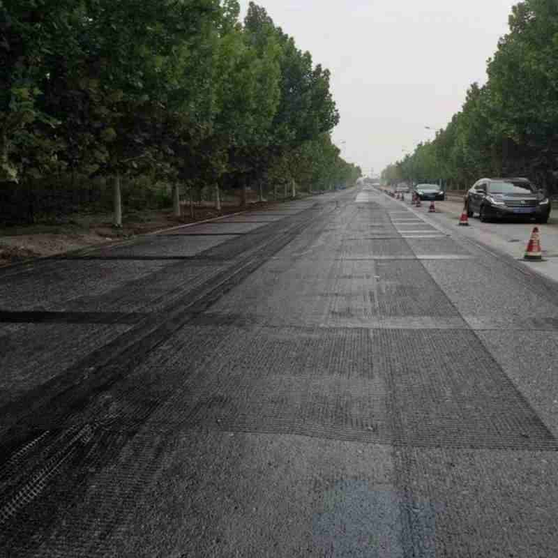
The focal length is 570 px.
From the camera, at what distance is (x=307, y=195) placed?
79312mm

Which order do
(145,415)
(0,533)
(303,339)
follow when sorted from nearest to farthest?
(0,533)
(145,415)
(303,339)

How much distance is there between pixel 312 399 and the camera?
393cm

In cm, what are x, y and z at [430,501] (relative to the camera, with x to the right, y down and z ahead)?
(70, 103, 265)

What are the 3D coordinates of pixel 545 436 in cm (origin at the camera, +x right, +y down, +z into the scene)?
(155, 92, 332)

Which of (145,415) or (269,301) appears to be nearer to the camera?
(145,415)

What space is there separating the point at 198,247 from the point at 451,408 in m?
10.6

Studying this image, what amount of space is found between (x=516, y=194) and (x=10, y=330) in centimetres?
1864

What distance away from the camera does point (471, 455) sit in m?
3.10

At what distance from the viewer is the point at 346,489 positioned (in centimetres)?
278

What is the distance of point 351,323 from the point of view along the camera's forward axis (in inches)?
239

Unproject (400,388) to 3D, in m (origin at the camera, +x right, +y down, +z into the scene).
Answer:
(0.87, 0.79, 4.09)

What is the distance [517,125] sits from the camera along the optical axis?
30203mm

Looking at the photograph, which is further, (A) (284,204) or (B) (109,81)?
(A) (284,204)

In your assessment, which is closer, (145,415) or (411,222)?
(145,415)

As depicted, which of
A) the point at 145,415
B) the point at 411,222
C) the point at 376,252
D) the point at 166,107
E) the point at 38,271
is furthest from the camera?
the point at 411,222

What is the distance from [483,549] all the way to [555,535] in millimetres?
351

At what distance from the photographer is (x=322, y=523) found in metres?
2.50

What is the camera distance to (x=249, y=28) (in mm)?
39344

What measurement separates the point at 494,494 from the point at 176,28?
40.4 ft

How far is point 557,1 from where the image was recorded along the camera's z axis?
29266mm

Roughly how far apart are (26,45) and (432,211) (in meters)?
22.6

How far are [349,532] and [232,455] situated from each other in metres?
0.90
